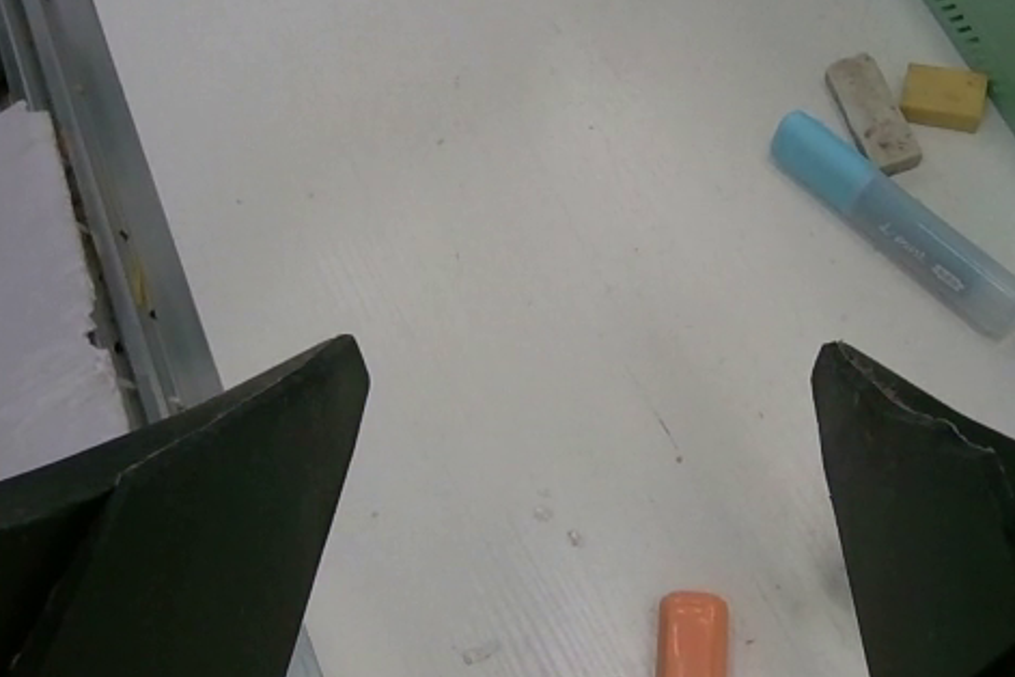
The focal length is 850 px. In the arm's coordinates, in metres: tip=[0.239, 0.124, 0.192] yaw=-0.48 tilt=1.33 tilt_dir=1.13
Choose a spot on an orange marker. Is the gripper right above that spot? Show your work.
Orange marker: pixel (692, 643)
Going straight down, the gripper lands at: (685, 519)
Error right in the picture ≈ 0.003 m
Error up in the picture ≈ -0.042 m
Picture right, in the arm's axes = (cos(yaw), sin(yaw)) = (cos(-0.48), sin(-0.48)) = (0.887, -0.462)
Picture up, in the arm's axes = (-sin(yaw), cos(yaw)) = (0.462, 0.887)
Move = error right × picture right + error up × picture up = 0.003 × (0.887, -0.462) + (-0.042) × (0.462, 0.887) = (-0.017, -0.039) m
Target = tip + move = (0.239, 0.124) + (-0.017, -0.039) = (0.222, 0.085) m
Distance to move = √((-0.017)² + (-0.039)²) = 0.043 m
Lined up (within 0.02 m)? 0.043 ≥ 0.02, so no
